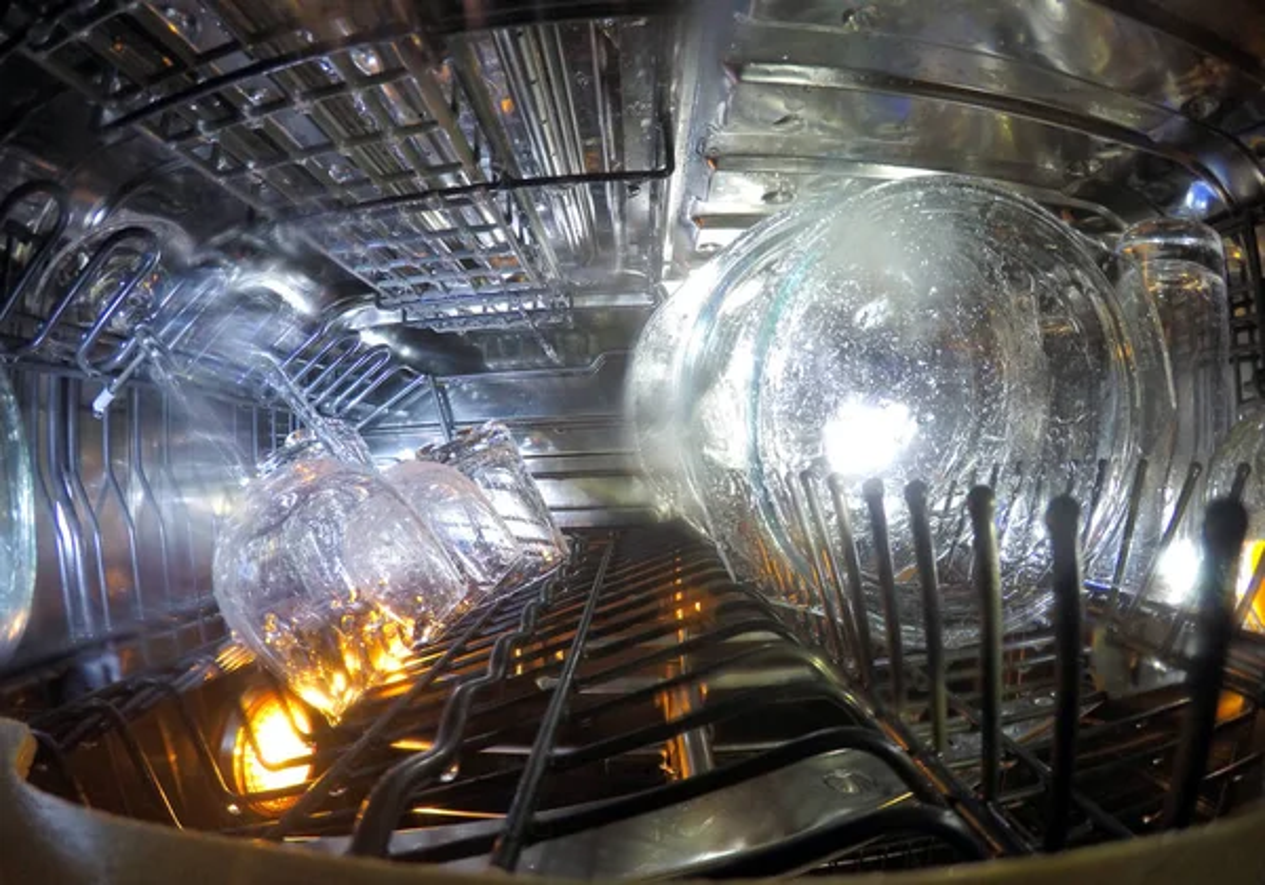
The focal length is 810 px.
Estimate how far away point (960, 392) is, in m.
0.31
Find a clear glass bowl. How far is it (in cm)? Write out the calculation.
Position in the image: (905, 380)
Edges: (635, 401), (1162, 363)
Span in the image = sqrt((1162 - 635)^2 + (401 - 363)^2) = 528 px
True span ≈ 19.3 cm
Distance = focal length * true span / span in the image = 810 * 19.3 / 528 = 29.6 cm
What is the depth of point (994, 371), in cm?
30.4
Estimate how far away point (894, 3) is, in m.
0.25
